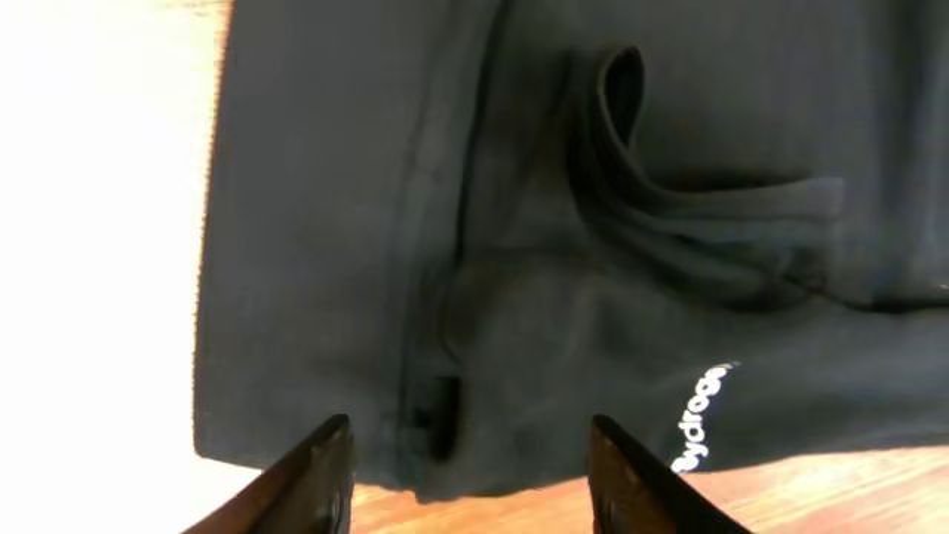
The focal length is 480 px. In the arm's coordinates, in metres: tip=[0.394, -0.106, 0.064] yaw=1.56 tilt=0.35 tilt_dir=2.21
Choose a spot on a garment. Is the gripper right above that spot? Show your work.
Garment: at (561, 232)
Going straight down, the gripper lands at: (412, 319)
Error right in the picture ≈ 0.053 m
Error up in the picture ≈ 0.028 m
Picture right, in the arm's axes = (cos(yaw), sin(yaw)) = (cos(1.56), sin(1.56)) = (0.011, 1.000)
Picture up, in the arm's axes = (-sin(yaw), cos(yaw)) = (-1.000, 0.011)
Move = error right · picture right + error up · picture up = 0.053 · (0.011, 1.000) + 0.028 · (-1.000, 0.011) = (-0.027, 0.053) m
New position = tip + move = (0.394, -0.106) + (-0.027, 0.053) = (0.367, -0.053) m
Length of the move = √((-0.027)² + 0.053²) = 0.059 m
Lined up (within 0.02 m)? 0.059 ≥ 0.02, so no
